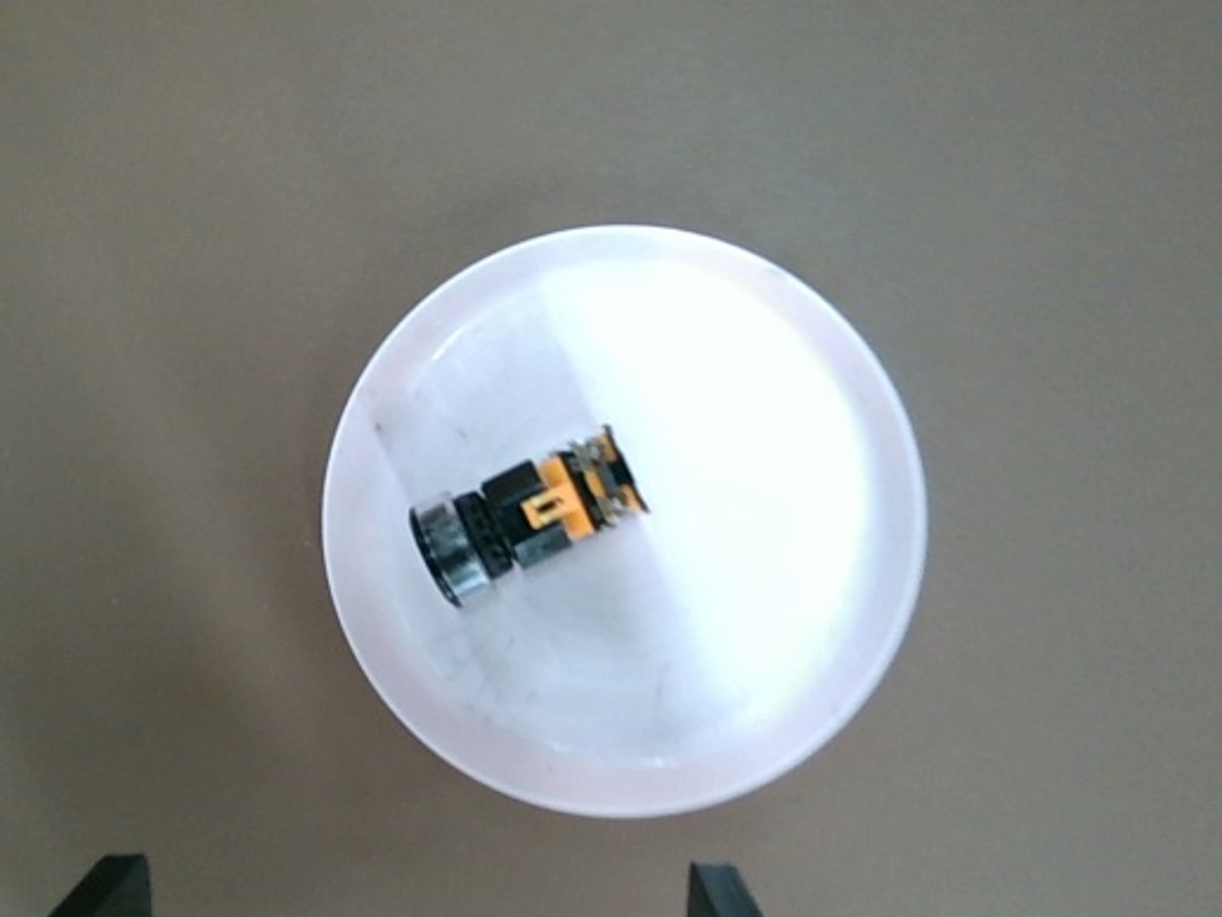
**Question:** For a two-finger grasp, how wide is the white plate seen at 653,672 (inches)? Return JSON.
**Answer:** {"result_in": 7.3}

